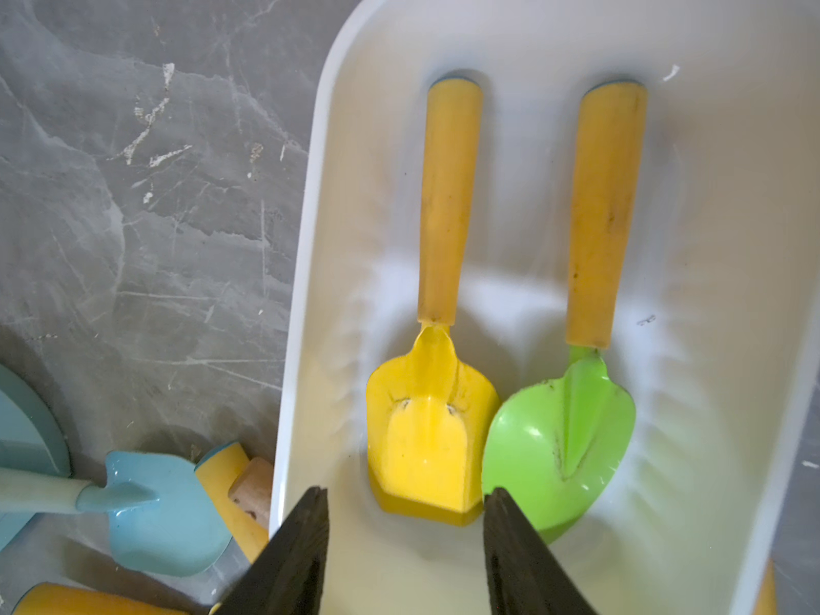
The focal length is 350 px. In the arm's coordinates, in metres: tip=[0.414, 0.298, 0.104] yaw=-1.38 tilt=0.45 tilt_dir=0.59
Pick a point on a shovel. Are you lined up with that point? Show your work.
Shovel: at (432, 402)
Spot straight below the gripper: (427, 419)
Offset right in the picture ~ 0.002 m
Offset up in the picture ~ 0.008 m
Picture right, in the arm's axes = (cos(yaw), sin(yaw)) = (cos(-1.38), sin(-1.38)) = (0.190, -0.982)
Picture up, in the arm's axes = (-sin(yaw), cos(yaw)) = (0.982, 0.190)
Move = offset right * picture right + offset up * picture up = 0.002 * (0.190, -0.982) + 0.008 * (0.982, 0.190) = (0.008, 0.000) m
Target = tip + move = (0.414, 0.298) + (0.008, 0.000) = (0.422, 0.298) m
Length of the move = sqrt(0.008**2 + 0.000**2) = 0.008 m
Lined up (within 0.02 m)? 0.008 < 0.02, so yes
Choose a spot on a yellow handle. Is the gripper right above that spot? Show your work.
Yellow handle: at (613, 105)
Spot straight below the gripper: (427, 419)
Offset right in the picture ~ 0.073 m
Offset up in the picture ~ 0.125 m
Picture right, in the arm's axes = (cos(yaw), sin(yaw)) = (cos(-1.38), sin(-1.38)) = (0.190, -0.982)
Picture up, in the arm's axes = (-sin(yaw), cos(yaw)) = (0.982, 0.190)
Move = offset right * picture right + offset up * picture up = 0.073 * (0.190, -0.982) + 0.125 * (0.982, 0.190) = (0.137, -0.048) m
Target = tip + move = (0.414, 0.298) + (0.137, -0.048) = (0.551, 0.250) m
Length of the move = sqrt(0.137**2 + (-0.048)**2) = 0.145 m
Lined up (within 0.02 m)? 0.145 >= 0.02, so no
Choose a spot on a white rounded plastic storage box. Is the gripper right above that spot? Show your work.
White rounded plastic storage box: at (756, 73)
Spot straight below the gripper: (427, 419)
Offset right in the picture ~ 0.106 m
Offset up in the picture ~ 0.121 m
Picture right, in the arm's axes = (cos(yaw), sin(yaw)) = (cos(-1.38), sin(-1.38)) = (0.190, -0.982)
Picture up, in the arm's axes = (-sin(yaw), cos(yaw)) = (0.982, 0.190)
Move = offset right * picture right + offset up * picture up = 0.106 * (0.190, -0.982) + 0.121 * (0.982, 0.190) = (0.139, -0.081) m
Target = tip + move = (0.414, 0.298) + (0.139, -0.081) = (0.553, 0.217) m
Length of the move = sqrt(0.139**2 + (-0.081)**2) = 0.161 m
Lined up (within 0.02 m)? 0.161 >= 0.02, so no
